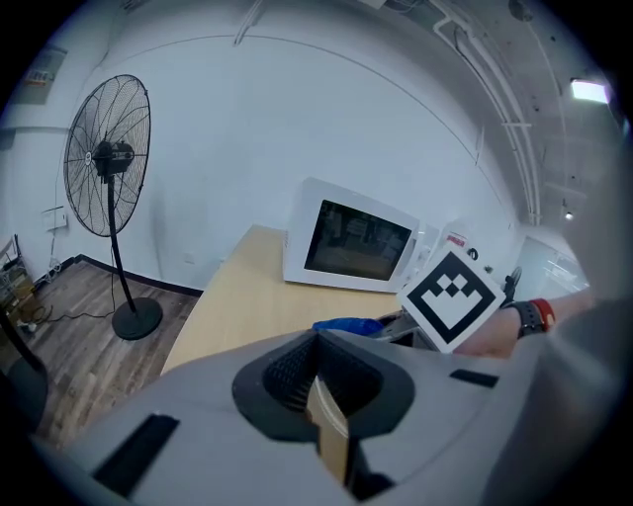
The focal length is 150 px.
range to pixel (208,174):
0.787 m
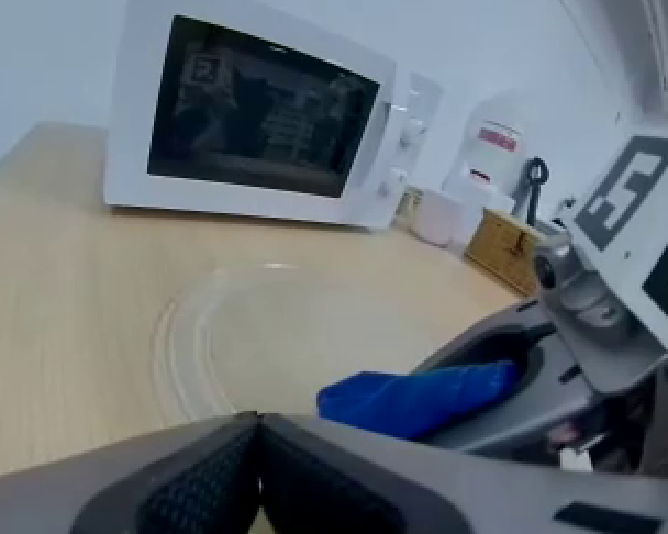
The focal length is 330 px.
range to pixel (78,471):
0.058 m
